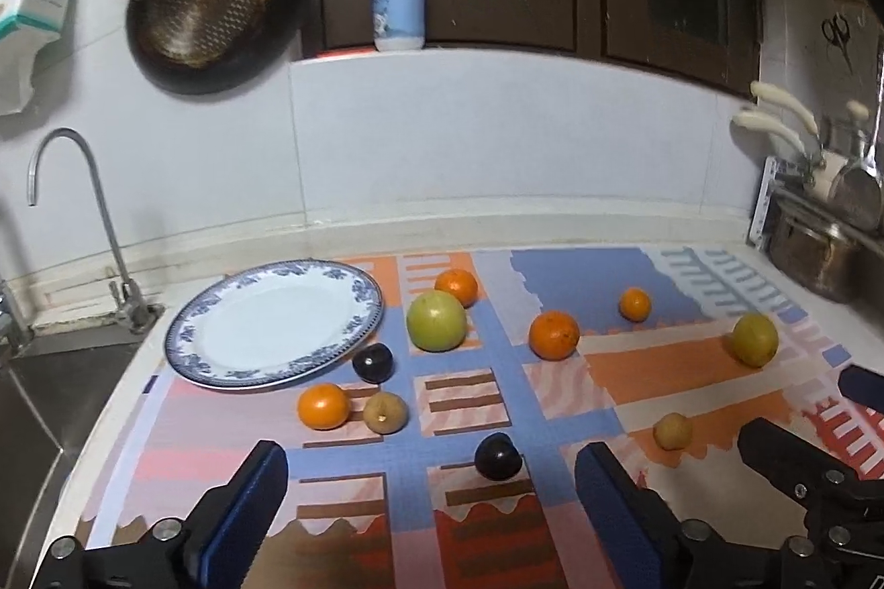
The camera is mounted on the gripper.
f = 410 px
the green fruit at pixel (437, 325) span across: 0.05 metres
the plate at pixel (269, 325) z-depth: 0.37 metres
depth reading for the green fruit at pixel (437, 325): 0.32 metres
